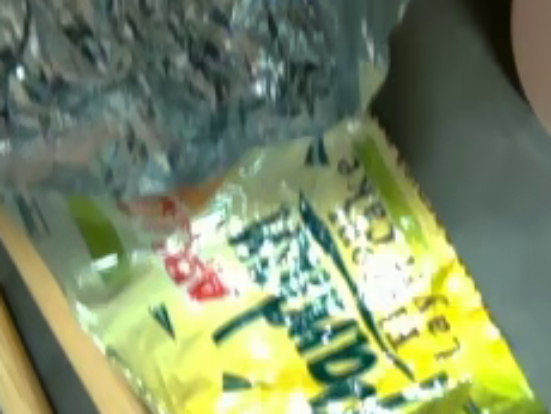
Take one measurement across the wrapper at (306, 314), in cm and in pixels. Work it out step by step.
Real size ≈ 5.2 cm
Opposite edges: (151, 406), (442, 234)
Size in pixels = √((442 − 151)² + (406 − 234)²) = 338 px
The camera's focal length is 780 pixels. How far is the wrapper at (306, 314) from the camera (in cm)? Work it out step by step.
Distance from the camera = focal length × real size ÷ size in pixels = 780 × 5.2 ÷ 338 = 12.0 cm
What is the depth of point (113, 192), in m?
0.10
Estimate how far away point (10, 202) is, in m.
0.11
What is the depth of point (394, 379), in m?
0.12
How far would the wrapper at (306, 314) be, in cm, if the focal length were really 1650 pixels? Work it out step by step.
Distance from the camera = focal length × real size ÷ size in pixels = 1650 × 5.2 ÷ 338 = 25.4 cm
